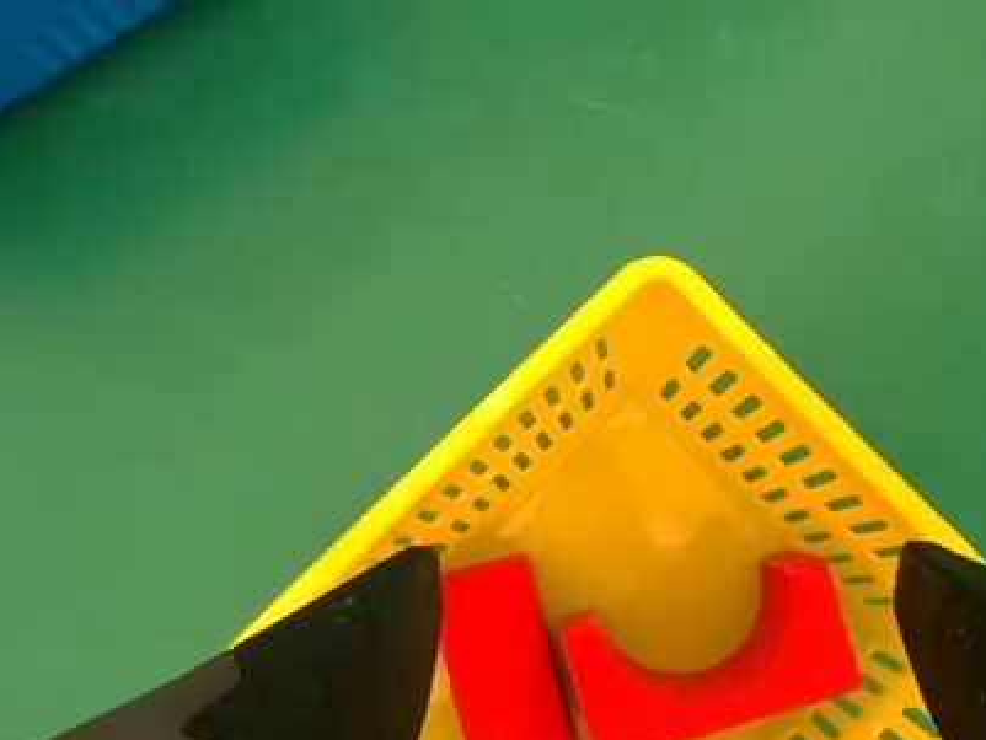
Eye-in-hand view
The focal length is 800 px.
Operator: Is the yellow tray at pixel (665, 320) on the gripper's line, within 1 cm? Write 1 for yes and 0 for no.
Robot: 0
Operator: Give me the fingertip distance to the red bar at pixel (522, 736). Answer in cm. Number only.
Robot: 9.2
Operator: What's the left-right and up-down distance between where the gripper is pointing and the red arch at pixel (709, 677)? Answer in cm. Number only. Positive means right and down.
Robot: (+1.6, +5.8)
Operator: What is the forward (approach-axis) distance from the jaw tips to the red arch at pixel (709, 677)? Answer in cm. Number only.
Robot: 6.0
Operator: Would the hand remain short of the yellow tray at pixel (665, 320) following a 3 cm forward move along its axis? Write 1 for yes and 0 for no.
Robot: 1
